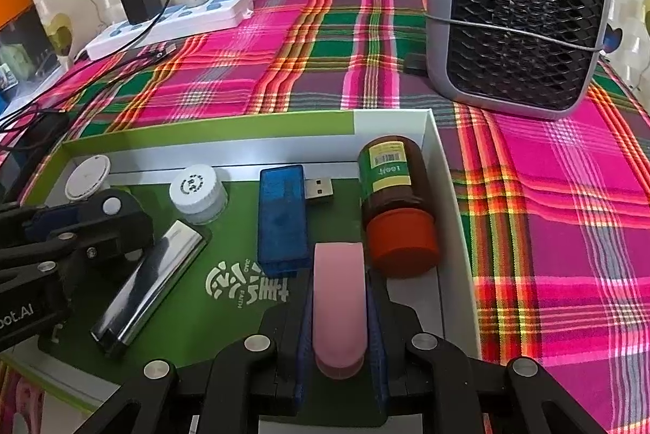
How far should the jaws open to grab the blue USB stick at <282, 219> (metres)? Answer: 0.022 m
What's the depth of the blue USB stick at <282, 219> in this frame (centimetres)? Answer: 14.1 cm
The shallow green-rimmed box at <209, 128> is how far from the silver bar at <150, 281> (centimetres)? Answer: 8.3 cm
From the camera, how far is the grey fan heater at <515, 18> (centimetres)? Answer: 14.5 cm
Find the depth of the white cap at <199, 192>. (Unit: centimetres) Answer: 15.0 cm
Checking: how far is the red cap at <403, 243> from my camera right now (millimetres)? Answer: 116 mm
